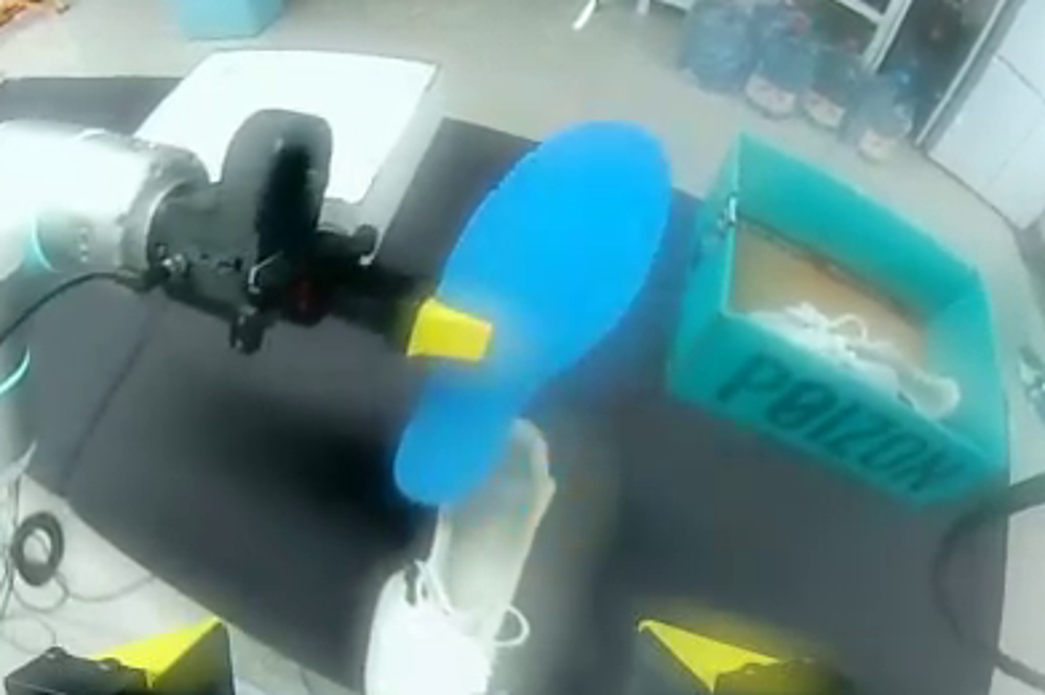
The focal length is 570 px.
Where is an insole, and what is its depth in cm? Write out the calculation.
Location: (525, 298)
Endpoints: (452, 249), (579, 360)
Size in the image = √((579 − 452)² + (360 − 249)²) = 169 px
Real size ≈ 8.3 cm
Depth = focal length × real size / size in the image = 570 × 8.3 / 169 = 28.0 cm
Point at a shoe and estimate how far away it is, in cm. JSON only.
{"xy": [455, 594], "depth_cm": 43.5}
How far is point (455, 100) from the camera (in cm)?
185.9
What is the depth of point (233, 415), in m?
0.573
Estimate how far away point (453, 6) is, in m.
2.153
